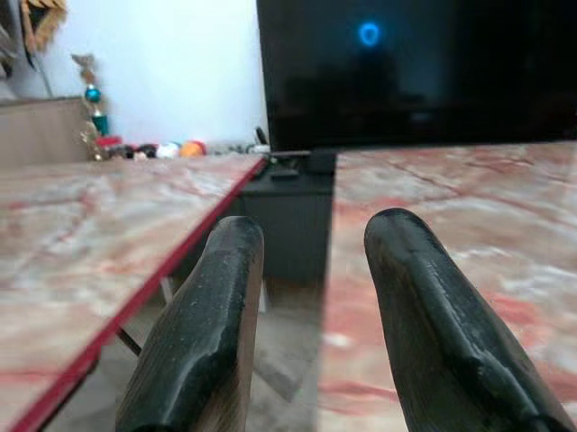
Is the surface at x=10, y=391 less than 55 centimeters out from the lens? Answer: Yes
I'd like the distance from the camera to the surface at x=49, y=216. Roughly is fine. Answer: Around 59 centimeters
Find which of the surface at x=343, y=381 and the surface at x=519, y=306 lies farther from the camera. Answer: The surface at x=519, y=306
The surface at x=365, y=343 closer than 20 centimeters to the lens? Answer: No
